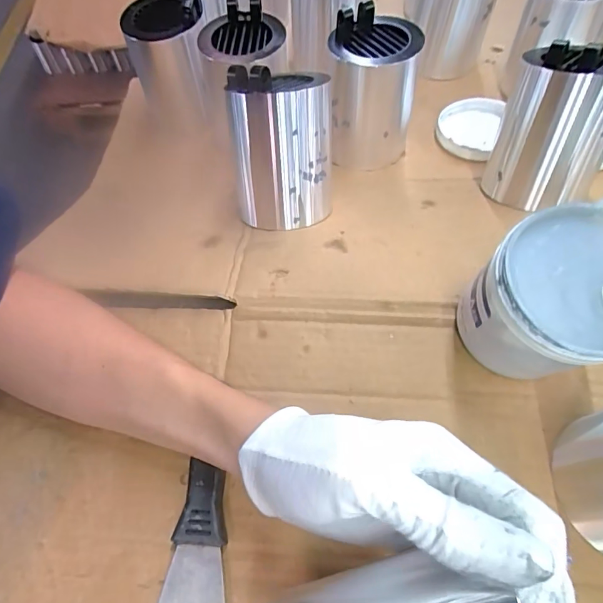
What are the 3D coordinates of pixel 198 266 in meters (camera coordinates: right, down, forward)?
(-0.085, -0.027, 0.344)

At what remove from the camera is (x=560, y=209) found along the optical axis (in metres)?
0.244

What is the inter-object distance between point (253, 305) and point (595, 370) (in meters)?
0.236

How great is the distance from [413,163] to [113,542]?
18.02 inches

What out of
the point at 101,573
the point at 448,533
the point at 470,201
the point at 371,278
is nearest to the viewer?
the point at 448,533

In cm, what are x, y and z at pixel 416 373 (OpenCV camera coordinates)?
(7.9, 5.1, 29.5)

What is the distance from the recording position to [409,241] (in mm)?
364

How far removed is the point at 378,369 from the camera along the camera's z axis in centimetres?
29.7

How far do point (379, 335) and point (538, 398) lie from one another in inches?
4.33

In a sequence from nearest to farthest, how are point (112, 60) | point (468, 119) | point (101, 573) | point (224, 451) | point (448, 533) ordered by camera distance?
point (448, 533) → point (224, 451) → point (101, 573) → point (468, 119) → point (112, 60)

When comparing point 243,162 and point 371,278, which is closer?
point 371,278

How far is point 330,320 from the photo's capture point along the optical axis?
1.021ft

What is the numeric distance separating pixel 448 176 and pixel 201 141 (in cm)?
30.9

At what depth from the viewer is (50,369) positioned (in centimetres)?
24.3

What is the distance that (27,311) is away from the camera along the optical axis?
0.244m

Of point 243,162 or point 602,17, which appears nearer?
point 243,162

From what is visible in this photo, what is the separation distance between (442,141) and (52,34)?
67.71 inches

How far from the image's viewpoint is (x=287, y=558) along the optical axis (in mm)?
237

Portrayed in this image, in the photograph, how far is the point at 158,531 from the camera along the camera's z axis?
245mm

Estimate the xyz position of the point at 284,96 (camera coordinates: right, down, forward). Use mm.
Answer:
(-14, -148, 324)

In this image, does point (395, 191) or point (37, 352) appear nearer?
point (37, 352)

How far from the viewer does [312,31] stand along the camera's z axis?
527mm

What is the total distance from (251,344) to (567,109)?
1.018 feet
